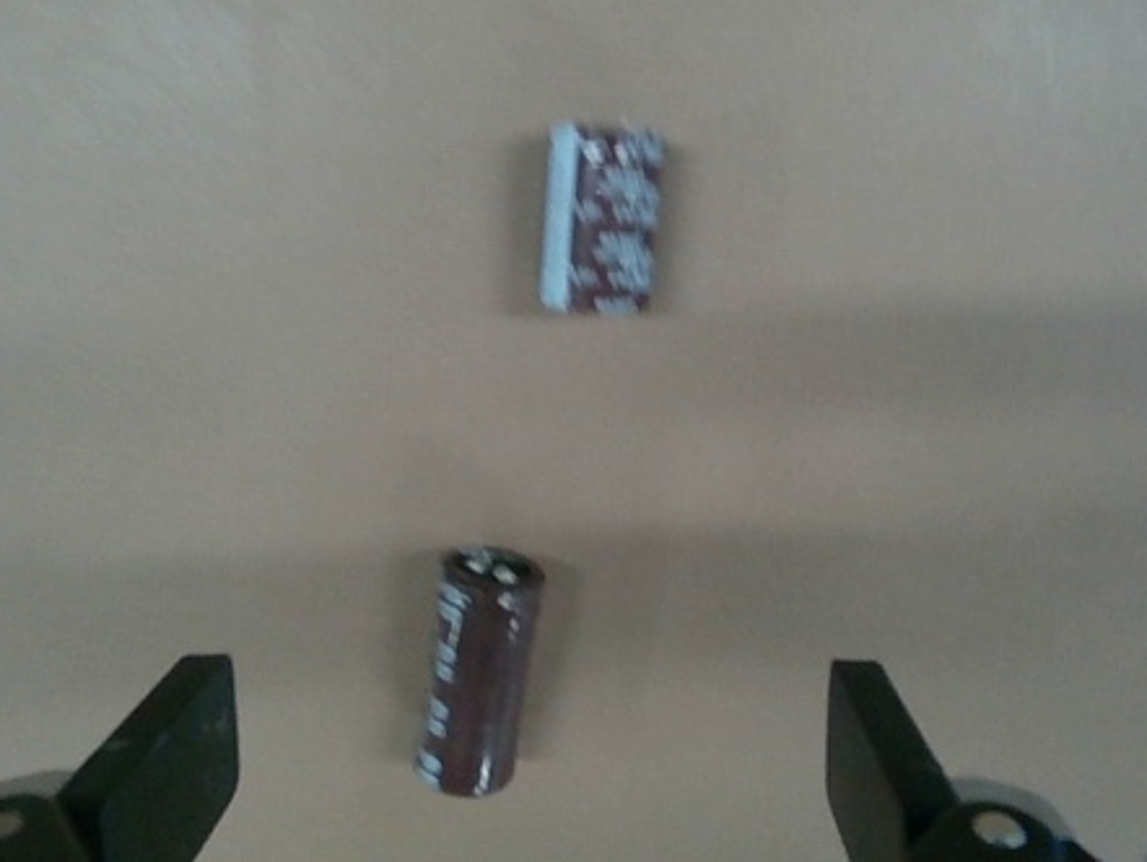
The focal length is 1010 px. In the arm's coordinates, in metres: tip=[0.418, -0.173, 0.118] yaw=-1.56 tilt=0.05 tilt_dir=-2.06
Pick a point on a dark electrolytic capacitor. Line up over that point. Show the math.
Dark electrolytic capacitor: at (491, 585)
Where the gripper would land: (540, 504)
Error right in the image ≈ -0.013 m
Error up in the image ≈ -0.016 m
Image right, in the arm's axes = (cos(yaw), sin(yaw)) = (cos(-1.56), sin(-1.56)) = (0.011, -1.000)
Image up, in the arm's axes = (-sin(yaw), cos(yaw)) = (1.000, 0.011)
Move = error right · image right + error up · image up = -0.013 · (0.011, -1.000) + (-0.016) · (1.000, 0.011) = (-0.016, 0.013) m
Goal = tip + move = (0.418, -0.173) + (-0.016, 0.013) = (0.402, -0.160) m
Distance to move = √((-0.016)² + 0.013²) = 0.021 m
Already lined up (within 0.02 m)? 0.021 ≥ 0.02, so no
